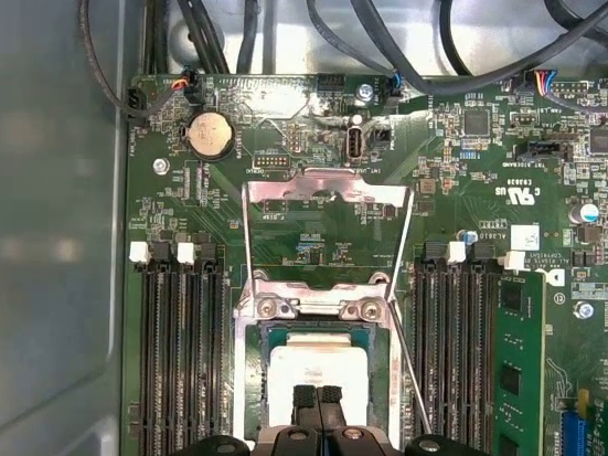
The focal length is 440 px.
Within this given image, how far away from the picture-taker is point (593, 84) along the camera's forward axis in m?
0.205

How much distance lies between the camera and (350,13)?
0.723 feet

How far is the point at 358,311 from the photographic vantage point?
0.195m

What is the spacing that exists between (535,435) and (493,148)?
0.122 m

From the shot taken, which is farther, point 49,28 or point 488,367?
point 488,367

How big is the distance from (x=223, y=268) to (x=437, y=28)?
6.21 inches

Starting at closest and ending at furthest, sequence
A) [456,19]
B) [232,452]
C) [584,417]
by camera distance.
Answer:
1. [232,452]
2. [584,417]
3. [456,19]

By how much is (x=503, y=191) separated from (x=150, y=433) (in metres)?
0.196

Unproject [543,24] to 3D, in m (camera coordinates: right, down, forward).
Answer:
(0.119, -0.101, 0.220)

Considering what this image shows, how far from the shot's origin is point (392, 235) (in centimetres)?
20.1

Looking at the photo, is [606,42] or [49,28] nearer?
[49,28]

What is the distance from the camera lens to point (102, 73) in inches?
6.76

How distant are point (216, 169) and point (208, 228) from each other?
0.090 ft

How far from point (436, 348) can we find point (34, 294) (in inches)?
6.36

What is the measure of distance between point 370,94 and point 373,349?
4.57 inches

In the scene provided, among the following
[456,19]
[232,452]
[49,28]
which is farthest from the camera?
[456,19]

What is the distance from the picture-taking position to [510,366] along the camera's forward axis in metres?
0.181

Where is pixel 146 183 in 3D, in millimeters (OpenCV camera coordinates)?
(-74, -21, 203)

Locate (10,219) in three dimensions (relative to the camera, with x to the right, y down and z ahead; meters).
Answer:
(-0.086, -0.003, 0.125)

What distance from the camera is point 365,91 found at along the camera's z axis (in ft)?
0.667

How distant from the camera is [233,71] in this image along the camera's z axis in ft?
0.726

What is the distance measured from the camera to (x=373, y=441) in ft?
0.360

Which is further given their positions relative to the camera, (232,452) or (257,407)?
(257,407)
